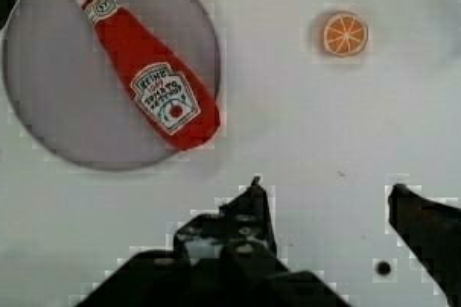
Query: How far is the plate at pixel 47,94 to the table at pixel 337,132? Answer in a sentence.
Result: It's about 33.3 cm.
Query: Distance of the table at pixel 337,132 from the lens? Tell me briefly.
Result: 55.2 cm or so.
Query: For my lab report, what is the width of the orange slice at pixel 344,34? Tell me briefly.
Result: Somewhere near 5.3 cm.
